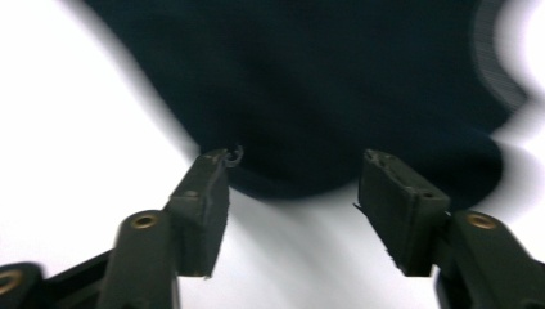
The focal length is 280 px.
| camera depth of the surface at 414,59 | 0.19 metres |
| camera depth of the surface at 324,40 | 0.19 metres |
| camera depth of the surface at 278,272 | 0.16 metres |
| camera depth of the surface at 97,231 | 0.15 metres |
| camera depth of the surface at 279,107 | 0.18 metres |
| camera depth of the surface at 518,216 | 0.17 metres |
